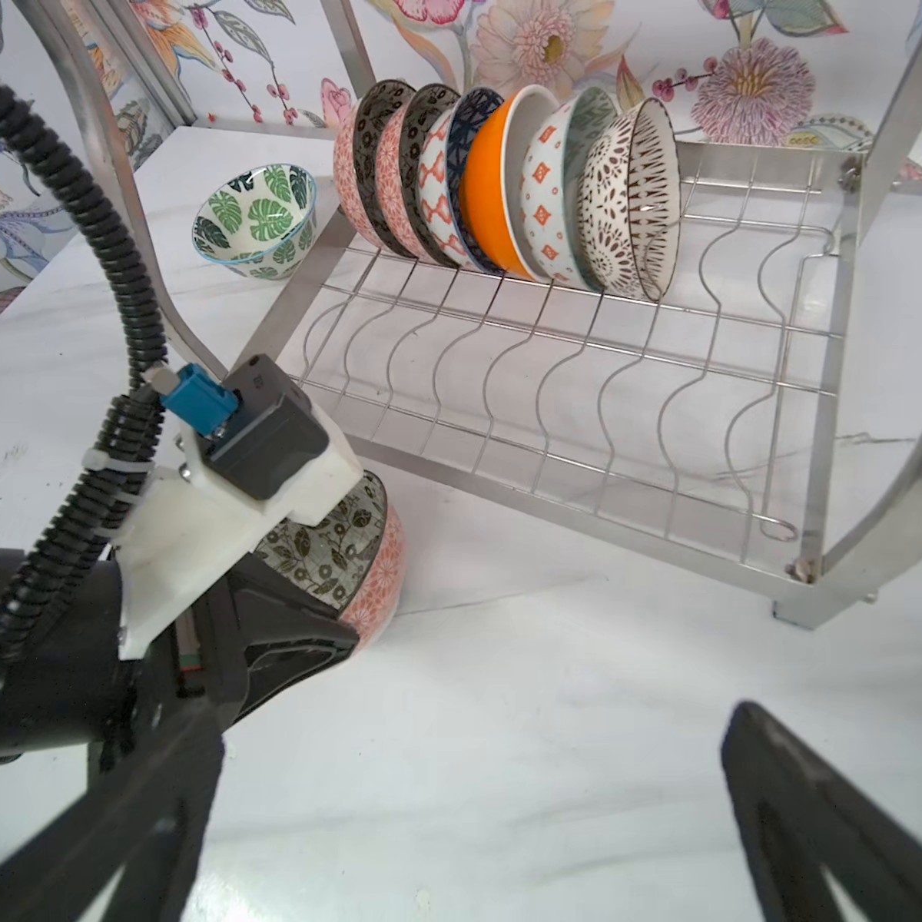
Is the bowl near (555, 158) sitting left or right of the fingertips?
A) right
B) left

A

What's the along-axis gap between the gripper tips and the bowl near (555, 158)?
A) 0.514m
B) 0.274m

B

